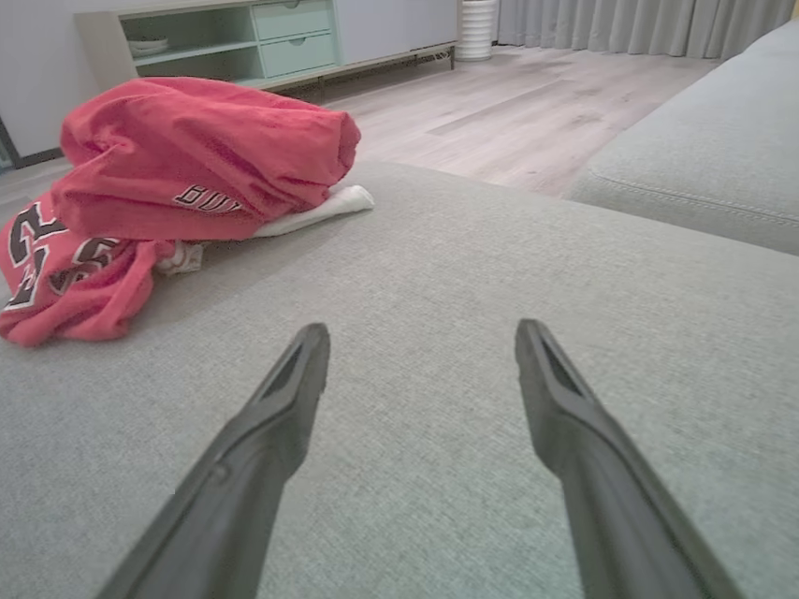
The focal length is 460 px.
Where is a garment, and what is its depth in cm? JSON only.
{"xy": [204, 155], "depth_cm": 28.3}
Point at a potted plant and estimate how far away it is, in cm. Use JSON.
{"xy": [474, 50], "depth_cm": 319.4}
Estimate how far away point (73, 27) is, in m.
1.759
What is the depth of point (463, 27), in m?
3.067
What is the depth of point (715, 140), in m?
0.530
